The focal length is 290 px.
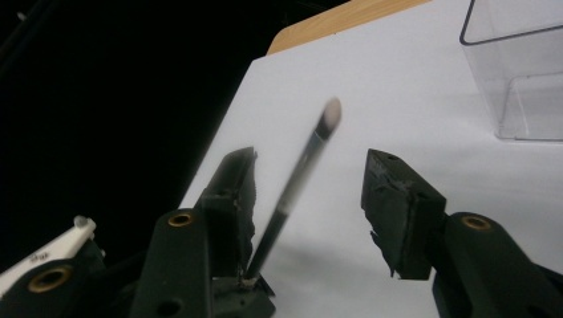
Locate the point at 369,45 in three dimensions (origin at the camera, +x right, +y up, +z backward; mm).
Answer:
(111, 141, -360)

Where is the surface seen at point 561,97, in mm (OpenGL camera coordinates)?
(155, 34, -159)

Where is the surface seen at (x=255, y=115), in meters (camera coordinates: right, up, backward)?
(-0.041, 0.069, -0.463)

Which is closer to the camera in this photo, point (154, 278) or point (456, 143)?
point (154, 278)

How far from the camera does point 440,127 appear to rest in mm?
248

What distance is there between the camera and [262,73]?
51.7 centimetres

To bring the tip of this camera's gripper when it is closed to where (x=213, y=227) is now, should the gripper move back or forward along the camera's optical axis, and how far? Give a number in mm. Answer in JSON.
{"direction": "back", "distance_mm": 38}

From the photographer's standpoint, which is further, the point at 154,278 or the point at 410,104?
the point at 410,104

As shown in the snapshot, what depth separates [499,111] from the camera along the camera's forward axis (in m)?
0.19

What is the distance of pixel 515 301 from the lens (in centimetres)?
4.7

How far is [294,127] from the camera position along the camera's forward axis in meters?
0.38

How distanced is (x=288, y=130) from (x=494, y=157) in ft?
0.76

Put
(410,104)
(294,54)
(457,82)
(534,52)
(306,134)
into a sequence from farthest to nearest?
(294,54) → (306,134) → (410,104) → (457,82) → (534,52)

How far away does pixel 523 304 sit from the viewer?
0.05 metres

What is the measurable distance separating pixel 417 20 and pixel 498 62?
0.677ft

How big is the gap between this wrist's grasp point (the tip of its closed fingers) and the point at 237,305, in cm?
9.2

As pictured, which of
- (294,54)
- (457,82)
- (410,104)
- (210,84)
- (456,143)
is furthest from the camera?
(210,84)

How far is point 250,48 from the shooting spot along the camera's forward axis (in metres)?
1.31

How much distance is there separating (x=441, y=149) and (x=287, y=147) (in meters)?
0.18

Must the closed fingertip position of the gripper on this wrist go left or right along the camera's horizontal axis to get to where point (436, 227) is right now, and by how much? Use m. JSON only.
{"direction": "right", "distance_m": 0.030}

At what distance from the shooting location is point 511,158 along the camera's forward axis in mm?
202

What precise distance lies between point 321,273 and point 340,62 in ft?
0.87

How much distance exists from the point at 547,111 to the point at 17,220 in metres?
0.98

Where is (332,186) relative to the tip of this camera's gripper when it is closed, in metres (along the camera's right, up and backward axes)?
(0.044, -0.022, -0.182)

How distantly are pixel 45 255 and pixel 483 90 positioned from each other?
0.28 m

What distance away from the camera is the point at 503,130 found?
204 millimetres
